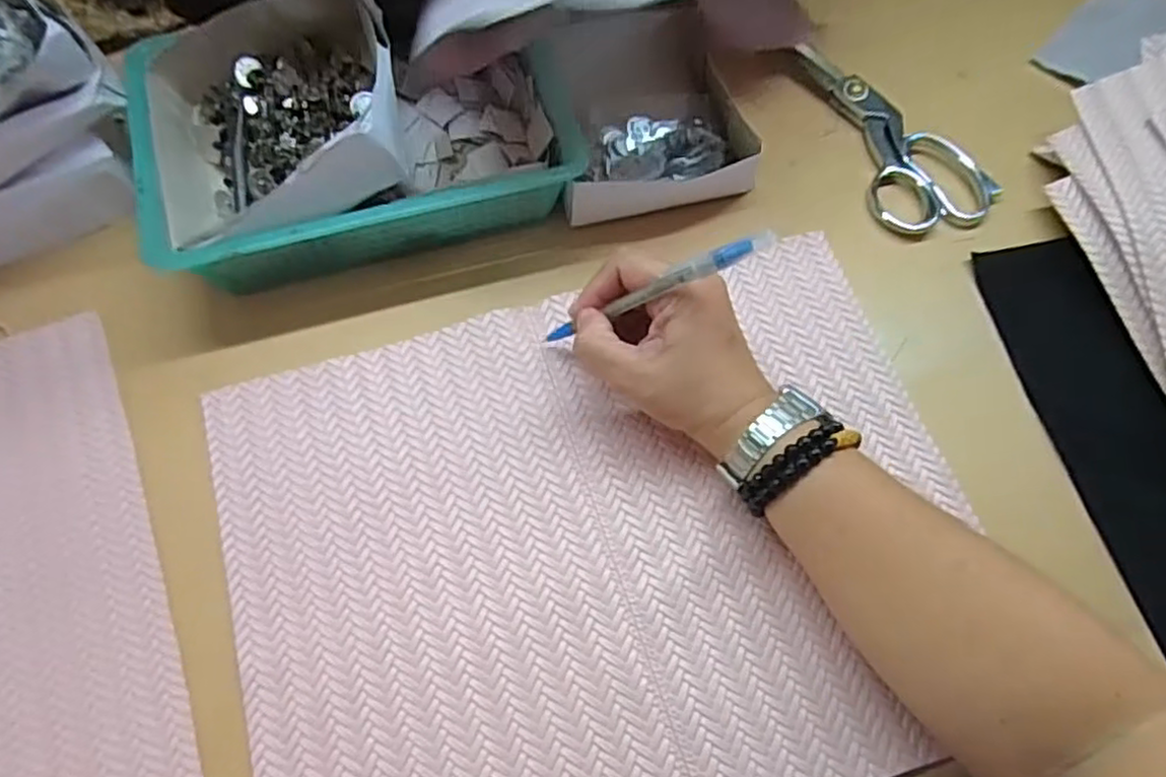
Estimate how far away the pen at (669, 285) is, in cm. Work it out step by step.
Edges: (549, 342), (769, 235)
Physical size across the view ≈ 12.5 cm
Size in the image = √((769 − 549)² + (342 − 235)²) = 245 px
Focal length ≈ 690 px
Distance from the camera = focal length × physical size ÷ size in the image = 690 × 12.5 ÷ 245 = 35.2 cm
